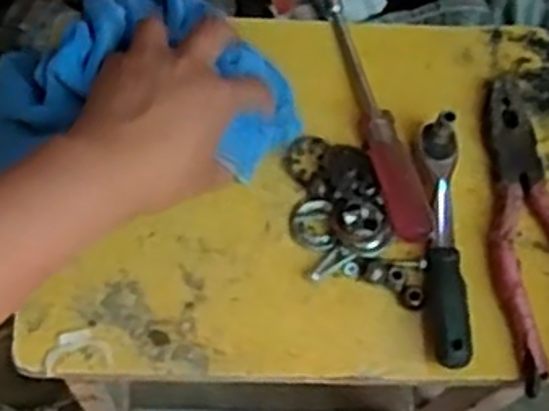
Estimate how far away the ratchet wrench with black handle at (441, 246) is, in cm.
55.3
